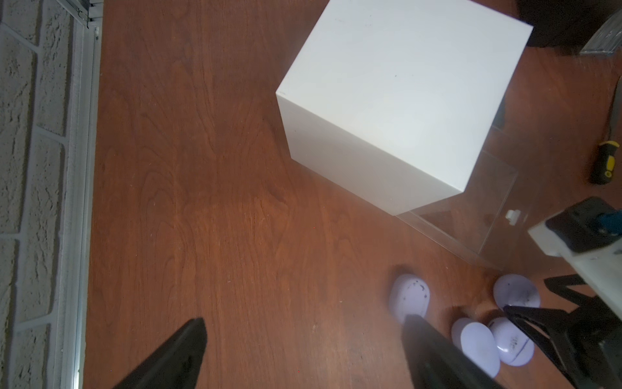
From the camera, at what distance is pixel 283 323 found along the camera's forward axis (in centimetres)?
28.9

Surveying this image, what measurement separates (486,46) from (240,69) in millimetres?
318

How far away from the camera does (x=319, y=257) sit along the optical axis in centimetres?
30.1

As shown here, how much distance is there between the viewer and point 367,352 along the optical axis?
0.923ft

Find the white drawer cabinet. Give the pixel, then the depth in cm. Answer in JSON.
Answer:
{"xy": [397, 101], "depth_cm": 18.0}

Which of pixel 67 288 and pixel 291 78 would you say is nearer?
pixel 291 78

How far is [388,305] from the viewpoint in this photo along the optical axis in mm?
287

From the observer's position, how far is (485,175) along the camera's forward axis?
1.024 feet

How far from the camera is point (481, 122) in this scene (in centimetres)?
17.6

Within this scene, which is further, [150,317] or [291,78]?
[150,317]

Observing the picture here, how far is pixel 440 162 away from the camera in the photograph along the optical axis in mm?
169

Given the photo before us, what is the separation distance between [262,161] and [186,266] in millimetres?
175

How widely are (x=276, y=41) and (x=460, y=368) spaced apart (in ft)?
1.390

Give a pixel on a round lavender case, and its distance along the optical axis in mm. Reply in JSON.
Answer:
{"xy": [516, 291], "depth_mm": 271}

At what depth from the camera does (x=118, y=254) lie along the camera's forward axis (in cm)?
31.0

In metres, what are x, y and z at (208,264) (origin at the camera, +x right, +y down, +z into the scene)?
(-0.137, 0.086, 0.303)

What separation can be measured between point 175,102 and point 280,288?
0.314m

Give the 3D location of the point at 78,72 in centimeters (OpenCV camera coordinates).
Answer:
(-39.6, -20.5, 37.6)

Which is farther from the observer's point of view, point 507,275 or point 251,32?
point 251,32

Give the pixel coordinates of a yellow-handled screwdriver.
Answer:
(606, 165)
